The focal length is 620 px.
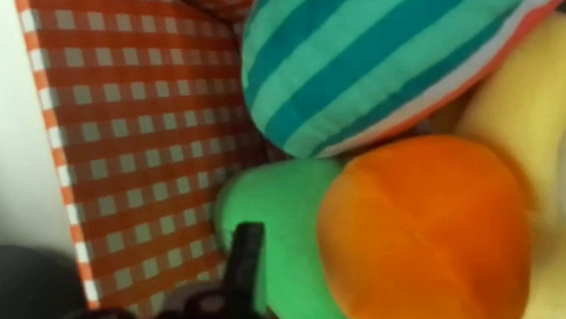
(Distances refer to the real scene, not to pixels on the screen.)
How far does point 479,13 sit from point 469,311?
0.211 ft

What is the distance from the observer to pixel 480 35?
0.123 m

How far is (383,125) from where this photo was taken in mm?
149

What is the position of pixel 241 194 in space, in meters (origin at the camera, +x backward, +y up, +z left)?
(-0.199, -0.011, 0.013)

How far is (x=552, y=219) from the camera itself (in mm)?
162

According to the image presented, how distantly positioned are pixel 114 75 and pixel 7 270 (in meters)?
0.121

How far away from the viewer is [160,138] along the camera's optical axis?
0.647 feet

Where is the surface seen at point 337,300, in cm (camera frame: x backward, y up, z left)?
(-15.9, -3.6, -1.4)

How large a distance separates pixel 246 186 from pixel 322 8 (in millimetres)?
85

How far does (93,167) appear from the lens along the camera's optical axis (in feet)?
0.570

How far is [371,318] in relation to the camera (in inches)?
5.88

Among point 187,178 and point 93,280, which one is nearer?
point 93,280

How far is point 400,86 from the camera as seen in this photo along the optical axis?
133 mm

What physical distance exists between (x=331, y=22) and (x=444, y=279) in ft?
0.201

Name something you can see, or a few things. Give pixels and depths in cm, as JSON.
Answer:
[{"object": "watermelon-slice plush", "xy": [435, 21], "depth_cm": 12.1}, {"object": "round orange plush", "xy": [426, 232], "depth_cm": 13.9}]

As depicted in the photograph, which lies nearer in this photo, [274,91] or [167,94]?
[274,91]

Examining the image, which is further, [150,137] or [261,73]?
[150,137]

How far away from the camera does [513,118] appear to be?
0.155 meters
